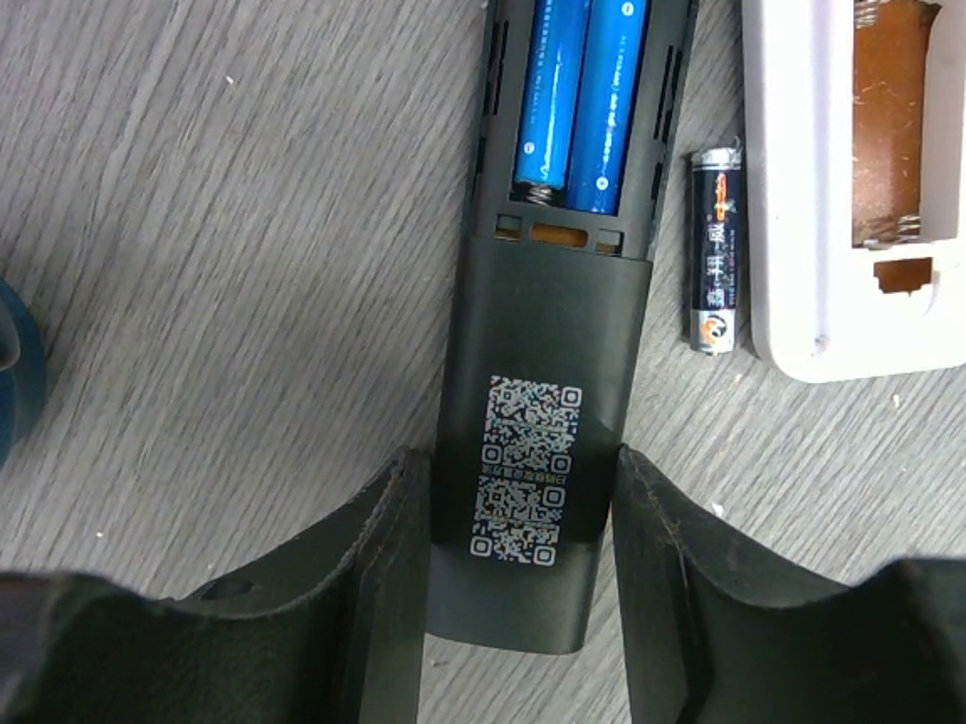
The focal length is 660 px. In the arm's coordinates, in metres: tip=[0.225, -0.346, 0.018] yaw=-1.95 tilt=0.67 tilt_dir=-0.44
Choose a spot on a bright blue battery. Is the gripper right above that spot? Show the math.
Bright blue battery: at (617, 76)
Where the gripper would land: (524, 462)
Error right in the picture: about 0.017 m
Error up in the picture: about 0.079 m
Picture right, in the arm's axes = (cos(yaw), sin(yaw)) = (cos(-1.95), sin(-1.95)) = (-0.370, -0.929)
Picture up, in the arm's axes = (-sin(yaw), cos(yaw)) = (0.929, -0.370)
Move = error right * picture right + error up * picture up = 0.017 * (-0.370, -0.929) + 0.079 * (0.929, -0.370) = (0.067, -0.045) m
New position = tip + move = (0.225, -0.346) + (0.067, -0.045) = (0.292, -0.391) m
Distance to move = sqrt(0.067^2 + (-0.045)^2) = 0.081 m
Lined up (within 0.02 m)? 0.081 >= 0.02, so no
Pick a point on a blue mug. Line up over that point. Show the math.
Blue mug: at (24, 385)
Where the gripper would land: (524, 462)
Error right in the picture: about -0.101 m
Error up in the picture: about 0.021 m
Picture right, in the arm's axes = (cos(yaw), sin(yaw)) = (cos(-1.95), sin(-1.95)) = (-0.370, -0.929)
Picture up, in the arm's axes = (-sin(yaw), cos(yaw)) = (0.929, -0.370)
Move = error right * picture right + error up * picture up = -0.101 * (-0.370, -0.929) + 0.021 * (0.929, -0.370) = (0.057, 0.086) m
New position = tip + move = (0.225, -0.346) + (0.057, 0.086) = (0.282, -0.260) m
Distance to move = sqrt(0.057^2 + 0.086^2) = 0.103 m
Lined up before the move (within 0.02 m)? 0.103 >= 0.02, so no
